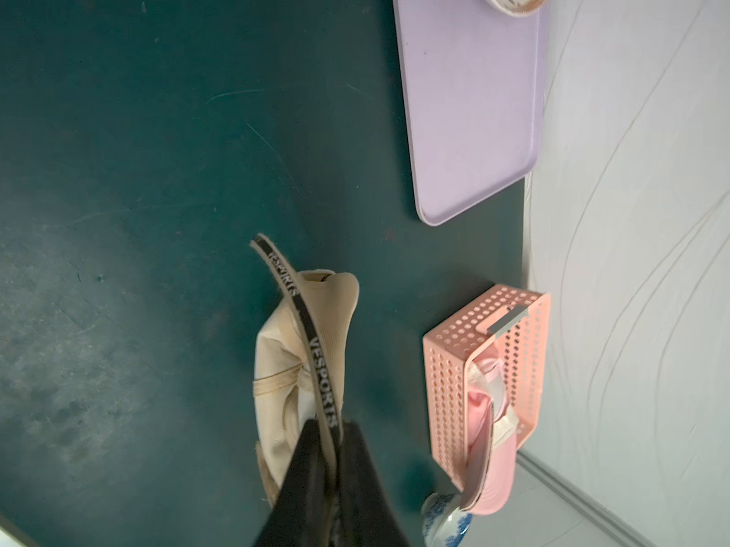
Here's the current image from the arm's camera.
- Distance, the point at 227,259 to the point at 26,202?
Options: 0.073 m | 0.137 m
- 0.137 m
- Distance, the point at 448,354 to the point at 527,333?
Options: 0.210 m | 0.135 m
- 0.210 m
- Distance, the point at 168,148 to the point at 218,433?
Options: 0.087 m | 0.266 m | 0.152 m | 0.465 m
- 0.266 m
